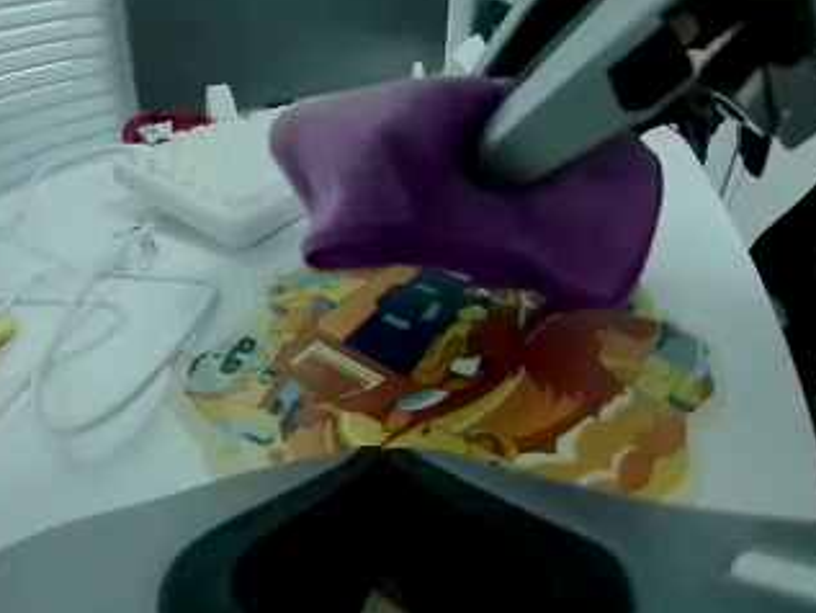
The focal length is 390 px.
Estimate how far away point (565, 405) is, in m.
0.131
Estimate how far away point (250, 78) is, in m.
0.478
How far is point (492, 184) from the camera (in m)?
0.126
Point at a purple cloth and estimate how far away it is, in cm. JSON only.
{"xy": [444, 199], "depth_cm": 11.8}
